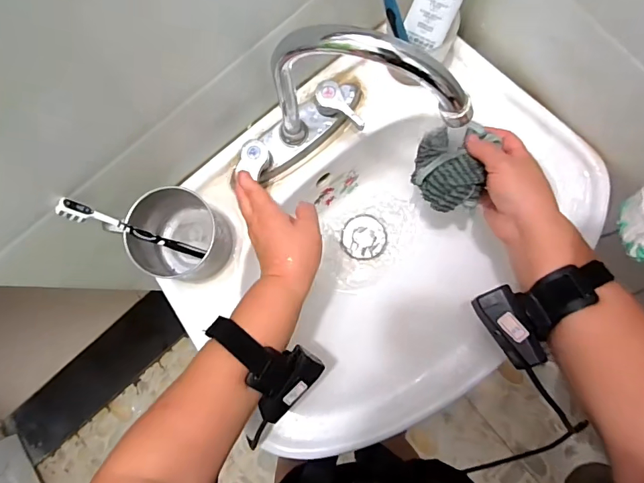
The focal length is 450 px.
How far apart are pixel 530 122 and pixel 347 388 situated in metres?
0.38

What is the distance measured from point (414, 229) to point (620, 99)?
0.27m

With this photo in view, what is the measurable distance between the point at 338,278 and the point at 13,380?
4.461 ft

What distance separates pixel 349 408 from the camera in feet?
1.62

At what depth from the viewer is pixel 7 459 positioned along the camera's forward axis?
3.928 feet

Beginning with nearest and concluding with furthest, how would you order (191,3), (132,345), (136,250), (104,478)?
(104,478) → (191,3) → (136,250) → (132,345)

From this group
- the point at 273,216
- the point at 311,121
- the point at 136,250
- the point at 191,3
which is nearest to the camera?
the point at 191,3

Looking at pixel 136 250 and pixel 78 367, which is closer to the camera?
pixel 136 250

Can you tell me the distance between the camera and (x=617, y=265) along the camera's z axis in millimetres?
603

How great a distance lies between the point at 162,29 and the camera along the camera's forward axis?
0.34 meters

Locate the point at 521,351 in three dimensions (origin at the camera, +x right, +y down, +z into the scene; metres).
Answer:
(0.164, 0.091, 0.366)

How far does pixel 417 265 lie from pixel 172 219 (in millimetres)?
317

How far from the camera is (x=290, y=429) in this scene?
0.49 meters

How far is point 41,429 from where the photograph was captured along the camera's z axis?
4.076ft

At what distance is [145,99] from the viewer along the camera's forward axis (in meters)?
0.39

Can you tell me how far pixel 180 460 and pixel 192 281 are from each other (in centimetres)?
22.8

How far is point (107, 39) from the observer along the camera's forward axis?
31.9 centimetres

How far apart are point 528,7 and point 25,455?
1.54 meters

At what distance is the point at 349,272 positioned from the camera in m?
0.61

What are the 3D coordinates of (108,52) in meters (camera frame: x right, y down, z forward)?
(-0.158, -0.139, 0.328)

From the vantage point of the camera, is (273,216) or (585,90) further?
(585,90)

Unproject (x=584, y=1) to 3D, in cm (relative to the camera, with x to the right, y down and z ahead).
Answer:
(22.7, -20.7, 38.4)

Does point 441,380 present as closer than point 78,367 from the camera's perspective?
Yes
